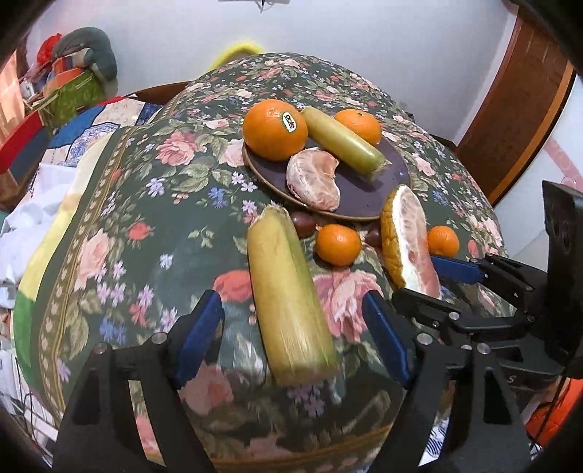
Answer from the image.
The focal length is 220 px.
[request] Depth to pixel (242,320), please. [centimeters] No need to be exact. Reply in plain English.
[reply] From the look of it, pixel (242,320) is 13cm from the camera.
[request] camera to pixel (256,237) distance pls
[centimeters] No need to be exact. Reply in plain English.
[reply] Looking through the camera, pixel (256,237) is about 14cm away.
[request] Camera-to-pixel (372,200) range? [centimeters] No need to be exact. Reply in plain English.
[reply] Along the camera's viewing axis, pixel (372,200) is 22cm out.
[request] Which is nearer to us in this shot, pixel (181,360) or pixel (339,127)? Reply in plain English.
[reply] Pixel (181,360) and pixel (339,127) differ in depth, and the closer of them is pixel (181,360).
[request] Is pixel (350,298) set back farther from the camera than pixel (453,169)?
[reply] No.
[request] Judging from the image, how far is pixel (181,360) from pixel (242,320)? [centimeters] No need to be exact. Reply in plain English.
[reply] The distance from pixel (181,360) to pixel (242,320) is 7cm.
